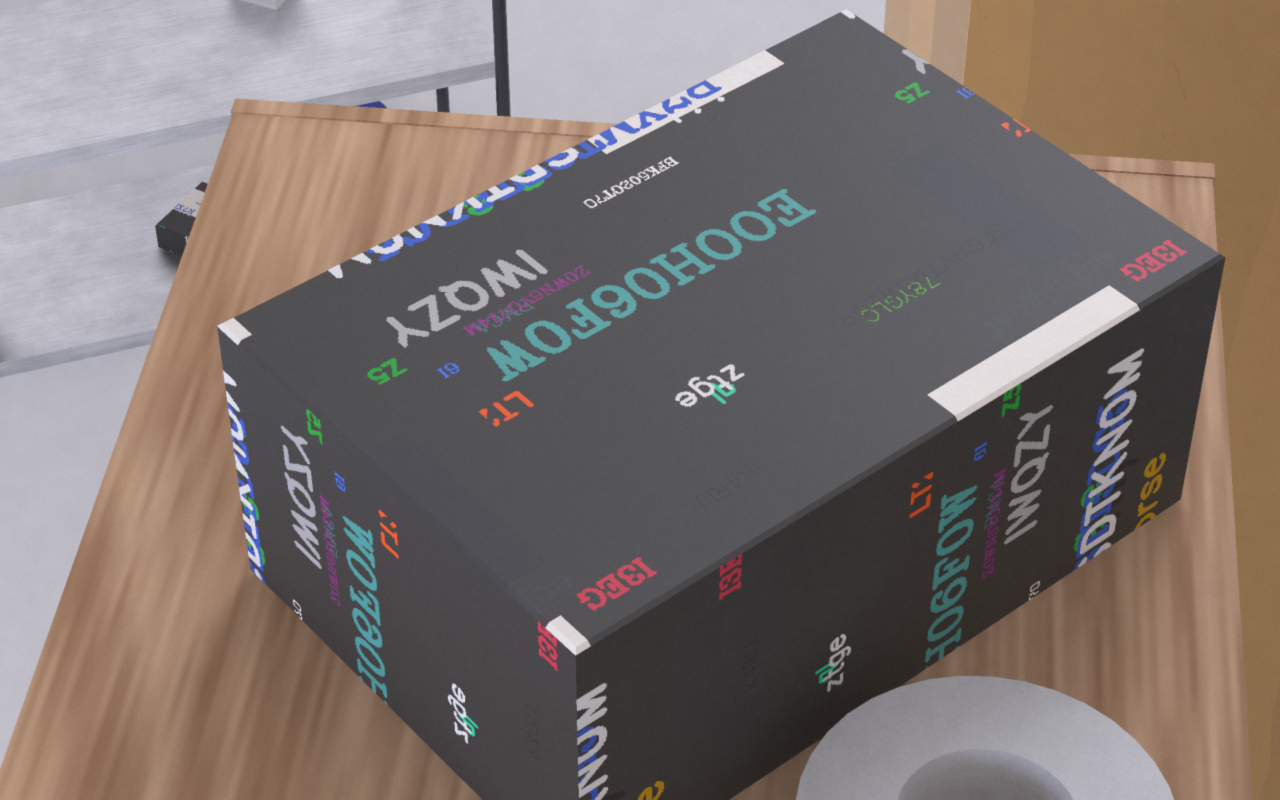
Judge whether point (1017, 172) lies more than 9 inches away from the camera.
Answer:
Yes.
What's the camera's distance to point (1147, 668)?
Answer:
Depth: 21 inches.
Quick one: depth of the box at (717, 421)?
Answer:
Roughly 19 inches.
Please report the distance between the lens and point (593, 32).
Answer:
Estimated at 106 inches.
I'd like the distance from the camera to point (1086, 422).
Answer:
Maybe 21 inches.
